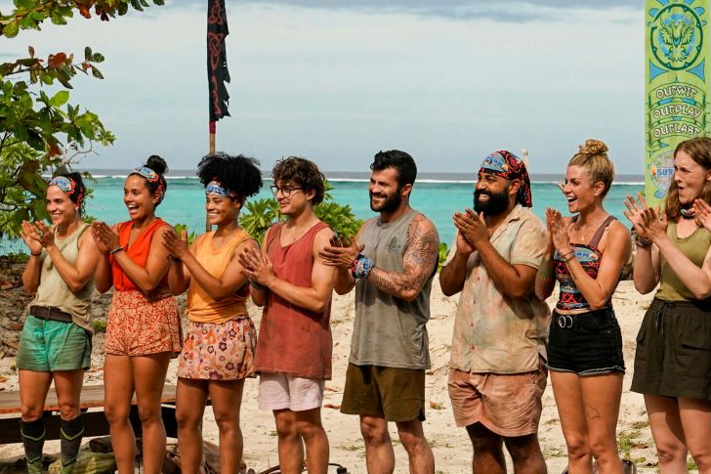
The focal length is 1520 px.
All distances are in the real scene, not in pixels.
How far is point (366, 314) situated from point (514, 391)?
1.02m

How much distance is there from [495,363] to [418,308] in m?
0.67

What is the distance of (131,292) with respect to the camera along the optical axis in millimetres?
9164

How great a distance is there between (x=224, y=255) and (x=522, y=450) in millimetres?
2188

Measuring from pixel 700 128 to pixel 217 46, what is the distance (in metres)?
5.56

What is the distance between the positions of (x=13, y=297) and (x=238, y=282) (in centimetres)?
957

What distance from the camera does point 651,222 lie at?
7.05 meters

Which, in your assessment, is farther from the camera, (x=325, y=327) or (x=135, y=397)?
(x=135, y=397)

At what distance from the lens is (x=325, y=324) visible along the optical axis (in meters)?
8.49

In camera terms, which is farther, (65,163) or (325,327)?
(65,163)

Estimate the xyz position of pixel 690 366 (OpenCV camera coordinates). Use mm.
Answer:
(1602, 617, 7150)

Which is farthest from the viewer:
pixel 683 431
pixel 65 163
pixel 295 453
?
pixel 65 163

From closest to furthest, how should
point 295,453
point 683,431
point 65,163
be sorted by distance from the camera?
point 683,431, point 295,453, point 65,163

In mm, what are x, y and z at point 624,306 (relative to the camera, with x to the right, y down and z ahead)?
(2979, 770, 16638)

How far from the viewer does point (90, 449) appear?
11036mm

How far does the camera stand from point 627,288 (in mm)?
17561

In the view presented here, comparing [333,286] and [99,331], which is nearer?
[333,286]

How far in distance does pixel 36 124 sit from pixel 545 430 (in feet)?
21.2

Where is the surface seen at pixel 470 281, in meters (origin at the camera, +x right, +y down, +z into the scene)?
(0.60, 0.23, 7.88)

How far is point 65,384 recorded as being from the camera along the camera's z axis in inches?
377

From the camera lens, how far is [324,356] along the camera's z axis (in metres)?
8.45

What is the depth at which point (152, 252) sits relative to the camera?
9.07 metres

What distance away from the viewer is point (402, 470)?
1100 centimetres
